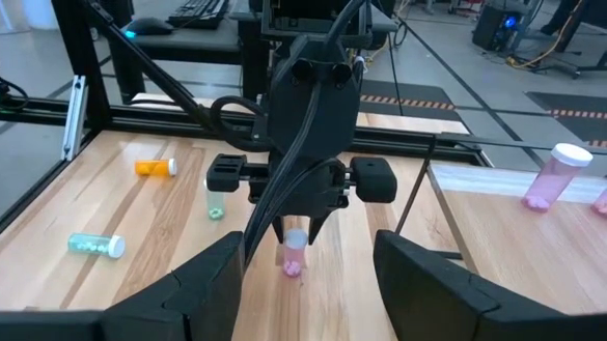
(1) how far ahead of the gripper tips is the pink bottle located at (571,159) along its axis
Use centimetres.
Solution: Around 17.3 centimetres to go.
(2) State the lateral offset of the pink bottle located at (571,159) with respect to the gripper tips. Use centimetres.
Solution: My estimate is 23.3 centimetres right.
